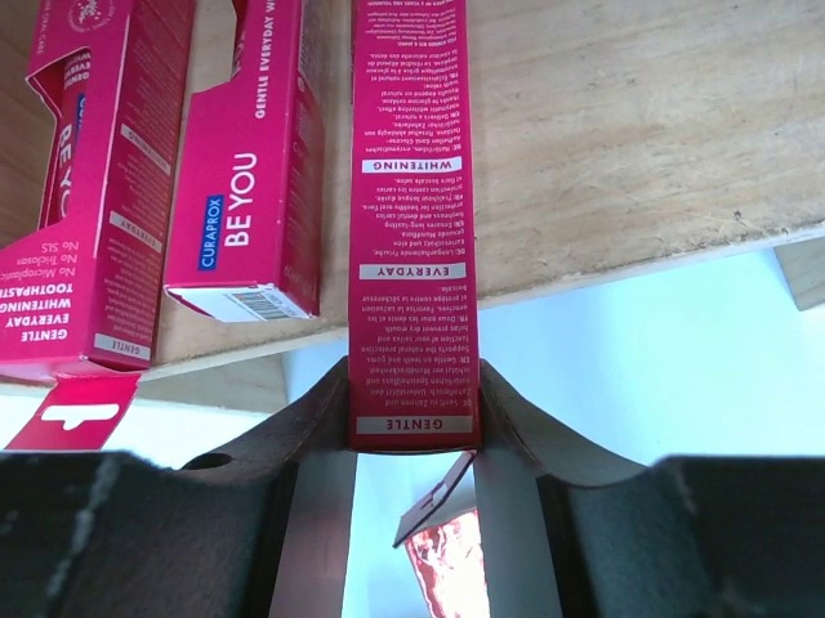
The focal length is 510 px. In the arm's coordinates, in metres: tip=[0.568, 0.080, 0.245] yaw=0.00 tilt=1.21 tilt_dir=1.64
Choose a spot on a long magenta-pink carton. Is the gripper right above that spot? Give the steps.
Long magenta-pink carton: at (414, 328)
Where the gripper would land: (414, 369)
Error right in the picture ≈ 0.004 m
Error up in the picture ≈ 0.005 m
Picture right, in the arm's axes = (cos(yaw), sin(yaw)) = (cos(0.00), sin(0.00)) = (1.000, 0.000)
Picture up, in the arm's axes = (-sin(yaw), cos(yaw)) = (0.000, 1.000)
Move = error right × picture right + error up × picture up = 0.004 × (1.000, 0.000) + 0.005 × (0.000, 1.000) = (0.004, 0.005) m
Target = tip + move = (0.568, 0.080) + (0.004, 0.005) = (0.572, 0.085) m
Distance to move = √(0.004² + 0.005²) = 0.006 m
Lined up (within 0.02 m)? 0.006 < 0.02, so yes
